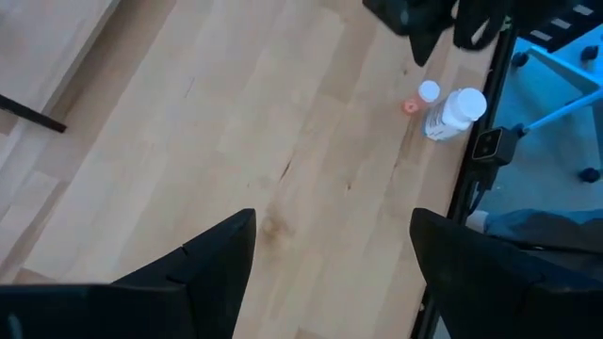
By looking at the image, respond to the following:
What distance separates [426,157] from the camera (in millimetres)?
447

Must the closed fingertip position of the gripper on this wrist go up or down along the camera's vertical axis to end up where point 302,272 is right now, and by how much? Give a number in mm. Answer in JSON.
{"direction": "down", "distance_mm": 111}

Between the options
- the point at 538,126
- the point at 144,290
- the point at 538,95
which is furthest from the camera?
the point at 538,95

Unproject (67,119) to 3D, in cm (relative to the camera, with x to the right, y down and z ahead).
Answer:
(-30.6, -6.9, 38.9)

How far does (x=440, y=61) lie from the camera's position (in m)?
0.479

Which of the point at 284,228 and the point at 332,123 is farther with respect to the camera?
the point at 332,123

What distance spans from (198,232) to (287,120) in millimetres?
191

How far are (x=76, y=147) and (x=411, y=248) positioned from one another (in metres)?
0.461

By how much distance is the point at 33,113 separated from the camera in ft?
1.086

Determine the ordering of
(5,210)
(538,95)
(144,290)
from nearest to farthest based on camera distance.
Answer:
(144,290)
(5,210)
(538,95)

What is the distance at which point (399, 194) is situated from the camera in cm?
43.1

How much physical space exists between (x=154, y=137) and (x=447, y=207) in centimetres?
41.8

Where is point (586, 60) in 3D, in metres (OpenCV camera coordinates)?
(1.367, -0.542, 1.462)

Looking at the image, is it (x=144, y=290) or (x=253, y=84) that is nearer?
(x=144, y=290)

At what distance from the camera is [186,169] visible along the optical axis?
399 mm

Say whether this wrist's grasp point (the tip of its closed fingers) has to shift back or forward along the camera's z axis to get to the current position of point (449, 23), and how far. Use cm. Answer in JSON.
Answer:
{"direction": "forward", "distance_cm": 14.0}

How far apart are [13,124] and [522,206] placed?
1.687 m

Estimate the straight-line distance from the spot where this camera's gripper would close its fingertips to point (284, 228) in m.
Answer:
0.300

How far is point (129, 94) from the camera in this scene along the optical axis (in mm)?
405

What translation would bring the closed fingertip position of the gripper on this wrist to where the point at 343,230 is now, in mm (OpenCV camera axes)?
(43, 59, 302)

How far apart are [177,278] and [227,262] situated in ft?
0.064

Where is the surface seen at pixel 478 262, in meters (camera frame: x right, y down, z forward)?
(0.040, 0.021, 0.069)

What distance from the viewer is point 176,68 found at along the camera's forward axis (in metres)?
0.420

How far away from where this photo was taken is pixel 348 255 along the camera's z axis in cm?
40.7

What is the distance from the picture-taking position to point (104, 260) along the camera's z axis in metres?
0.367

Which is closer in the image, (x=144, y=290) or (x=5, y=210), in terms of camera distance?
(x=144, y=290)

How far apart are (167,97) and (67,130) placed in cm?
13.0
